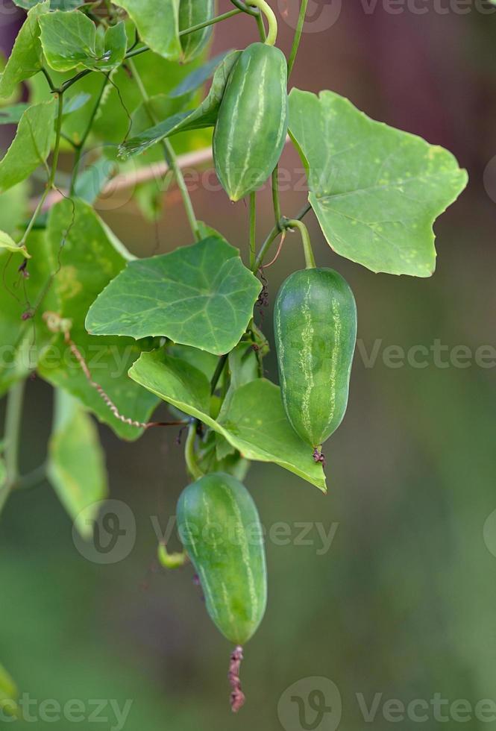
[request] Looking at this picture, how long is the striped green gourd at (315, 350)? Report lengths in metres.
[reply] 0.047
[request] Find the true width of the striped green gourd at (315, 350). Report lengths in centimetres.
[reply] 2.0
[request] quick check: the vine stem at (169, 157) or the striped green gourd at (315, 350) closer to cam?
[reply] striped green gourd
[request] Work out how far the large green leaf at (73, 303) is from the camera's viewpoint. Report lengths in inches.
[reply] 15.2
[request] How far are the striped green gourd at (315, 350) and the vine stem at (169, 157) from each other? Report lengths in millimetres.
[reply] 99
